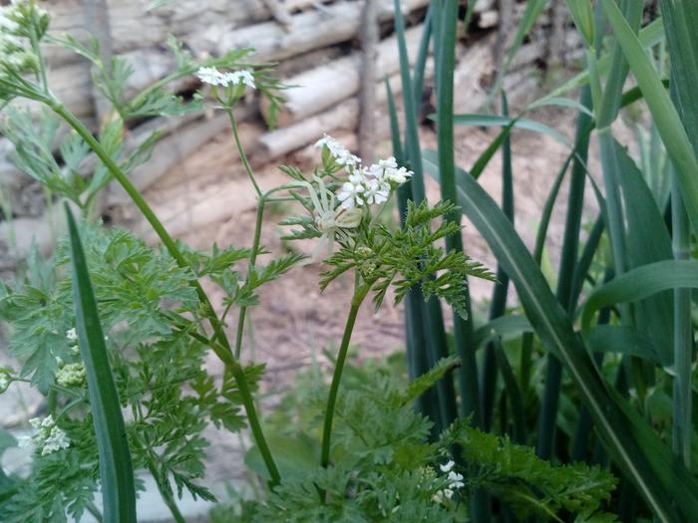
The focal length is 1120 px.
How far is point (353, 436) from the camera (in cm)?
38.5
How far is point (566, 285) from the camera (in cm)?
45.5
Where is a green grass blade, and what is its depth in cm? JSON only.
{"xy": [565, 274], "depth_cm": 45.2}
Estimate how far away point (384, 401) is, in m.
0.39
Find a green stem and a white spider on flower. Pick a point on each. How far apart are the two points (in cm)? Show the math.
Green stem: at (181, 261), depth ≈ 34.7 cm
White spider on flower: at (329, 218), depth ≈ 32.2 cm
Offset in the image plane ≈ 4.8 cm
Depth offset = 34.7 − 32.2 = 2.5 cm
Total distance = √(offset in the image plane² + depth offset²) = √(4.8² + 2.5²) = 5.4 cm
